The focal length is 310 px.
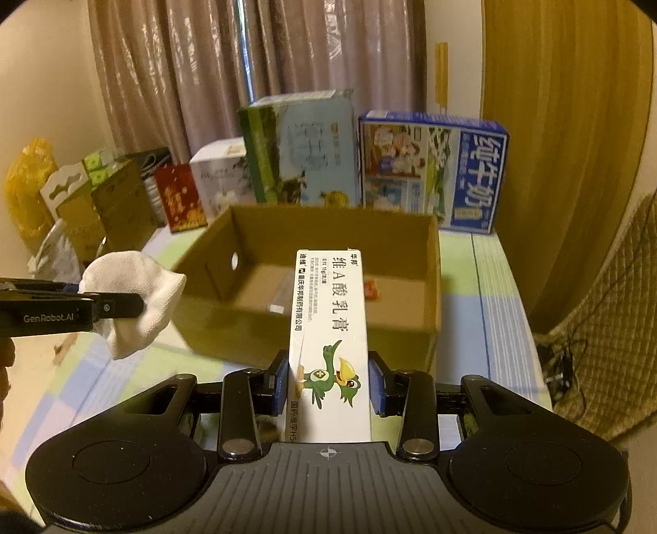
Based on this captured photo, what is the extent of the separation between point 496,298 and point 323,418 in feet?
1.465

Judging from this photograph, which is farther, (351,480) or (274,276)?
(274,276)

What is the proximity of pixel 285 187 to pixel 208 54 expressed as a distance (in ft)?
3.984

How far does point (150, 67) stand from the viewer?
3.741 ft

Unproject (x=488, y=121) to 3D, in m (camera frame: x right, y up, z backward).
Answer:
(0.316, 0.323, -0.489)

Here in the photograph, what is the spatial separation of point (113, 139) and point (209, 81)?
82.3 centimetres

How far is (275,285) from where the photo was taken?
20.72 inches

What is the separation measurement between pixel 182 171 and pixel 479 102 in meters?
0.657

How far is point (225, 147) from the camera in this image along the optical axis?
57.5cm

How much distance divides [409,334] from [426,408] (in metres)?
0.209

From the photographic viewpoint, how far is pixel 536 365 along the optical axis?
0.357 metres

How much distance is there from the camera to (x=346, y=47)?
1.052 metres

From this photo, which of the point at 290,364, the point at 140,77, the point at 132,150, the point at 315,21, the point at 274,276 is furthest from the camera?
the point at 132,150

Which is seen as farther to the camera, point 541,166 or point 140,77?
point 140,77

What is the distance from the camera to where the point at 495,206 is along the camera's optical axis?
21.21 inches

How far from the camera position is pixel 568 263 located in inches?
27.70

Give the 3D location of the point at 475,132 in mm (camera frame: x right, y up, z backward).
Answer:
(261, 272, -457)

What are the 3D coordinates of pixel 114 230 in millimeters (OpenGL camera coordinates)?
(-925, 229, -1069)

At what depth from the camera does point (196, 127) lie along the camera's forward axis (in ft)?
4.569

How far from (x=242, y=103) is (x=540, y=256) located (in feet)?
4.675

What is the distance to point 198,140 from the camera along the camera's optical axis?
145.2cm

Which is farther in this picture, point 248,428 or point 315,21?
point 315,21

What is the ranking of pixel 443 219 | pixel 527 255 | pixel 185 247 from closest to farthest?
pixel 443 219 → pixel 185 247 → pixel 527 255
